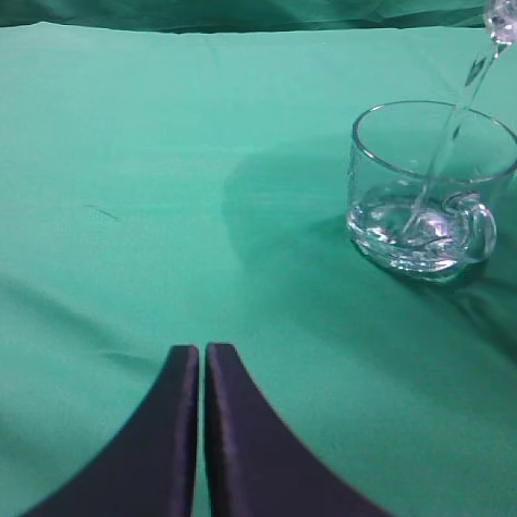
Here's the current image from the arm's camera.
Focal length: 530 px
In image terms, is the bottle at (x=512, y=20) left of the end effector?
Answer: no
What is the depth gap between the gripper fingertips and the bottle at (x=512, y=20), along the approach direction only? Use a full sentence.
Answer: The fingertips would draw level with the bottle at (x=512, y=20) after a forward move of 16 centimetres.
